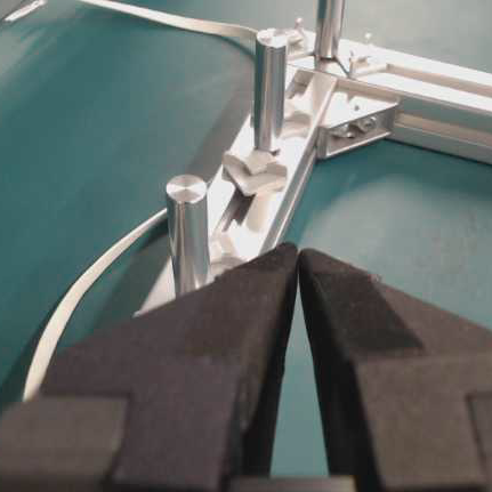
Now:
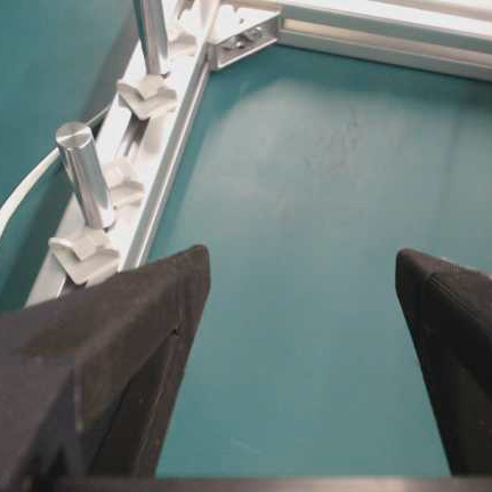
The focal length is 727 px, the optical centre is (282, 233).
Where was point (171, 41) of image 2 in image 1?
[285, 118]
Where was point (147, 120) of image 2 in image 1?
[252, 197]
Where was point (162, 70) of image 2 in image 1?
[272, 146]
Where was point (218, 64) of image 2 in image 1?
[326, 152]
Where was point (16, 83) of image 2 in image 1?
[109, 154]
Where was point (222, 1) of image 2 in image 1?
[336, 88]
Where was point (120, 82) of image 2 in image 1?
[227, 153]
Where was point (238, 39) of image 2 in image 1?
[349, 128]
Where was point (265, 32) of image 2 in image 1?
[378, 124]
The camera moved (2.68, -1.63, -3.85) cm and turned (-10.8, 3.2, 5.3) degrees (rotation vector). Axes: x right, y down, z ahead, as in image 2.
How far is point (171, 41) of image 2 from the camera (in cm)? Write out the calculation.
Same point in image 1: (285, 118)
Lens distortion: small
With the camera's turn undone = (285, 118) rotated by (10.8, -3.2, -5.3) degrees = (226, -27)
Shift in y = -27 - 41 = -68 px
Pixels from centre = -27 - 233 = -260 px
Depth = (focal length * move down - pixels from centre * move ahead) / shift = (727 * (-1.63) - (-260) * (-3.85)) / (-68) = (-1185.01 - 1001) / (-68) = -2186.01 / (-68) = 32.1 cm
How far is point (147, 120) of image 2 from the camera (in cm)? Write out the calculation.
Same point in image 1: (252, 197)
Lens distortion: small
With the camera's turn undone = (252, 197) rotated by (10.8, -3.2, -5.3) degrees = (200, 61)
Shift in y = 61 - 120 = -59 px
Pixels from centre = 61 - 233 = -172 px
Depth = (focal length * move down - pixels from centre * move ahead) / shift = (727 * (-1.63) - (-172) * (-3.85)) / (-59) = (-1185.01 - 662.2) / (-59) = -1847.21 / (-59) = 31.3 cm
